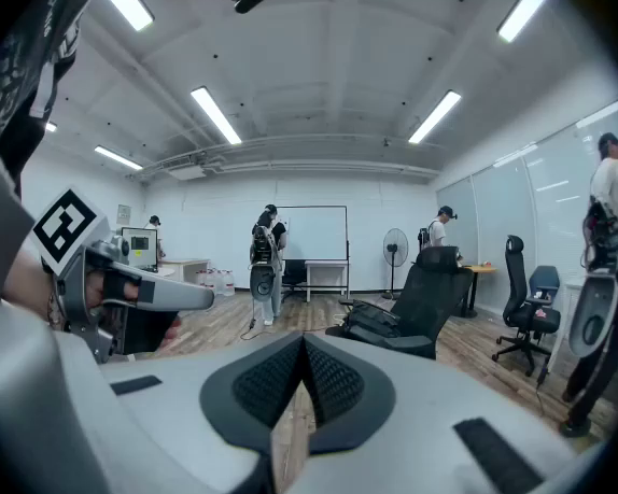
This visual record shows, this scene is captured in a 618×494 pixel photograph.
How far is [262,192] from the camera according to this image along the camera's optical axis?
12.215 ft

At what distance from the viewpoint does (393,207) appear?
365.4cm

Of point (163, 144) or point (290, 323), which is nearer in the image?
point (290, 323)

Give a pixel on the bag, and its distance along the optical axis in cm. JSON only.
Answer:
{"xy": [376, 321], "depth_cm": 89.4}

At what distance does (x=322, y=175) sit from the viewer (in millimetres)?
3726

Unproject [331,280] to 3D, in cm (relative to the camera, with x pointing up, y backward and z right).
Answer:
(-75.6, -362.0, 50.2)

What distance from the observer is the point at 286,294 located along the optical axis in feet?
11.117

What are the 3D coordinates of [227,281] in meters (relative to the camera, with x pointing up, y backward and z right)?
(-0.792, -3.406, -1.849)

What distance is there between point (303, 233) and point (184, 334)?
7.499 ft

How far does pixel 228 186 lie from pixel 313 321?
370.5 centimetres

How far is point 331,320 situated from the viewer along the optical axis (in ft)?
7.415

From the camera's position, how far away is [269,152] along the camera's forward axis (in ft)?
11.358

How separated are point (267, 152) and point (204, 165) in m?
1.553

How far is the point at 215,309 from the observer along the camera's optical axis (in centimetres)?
245.0

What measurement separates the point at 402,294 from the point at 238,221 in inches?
144.26

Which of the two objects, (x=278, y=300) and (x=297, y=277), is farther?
(x=297, y=277)

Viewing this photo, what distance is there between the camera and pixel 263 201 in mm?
3711

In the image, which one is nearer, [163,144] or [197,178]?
[163,144]
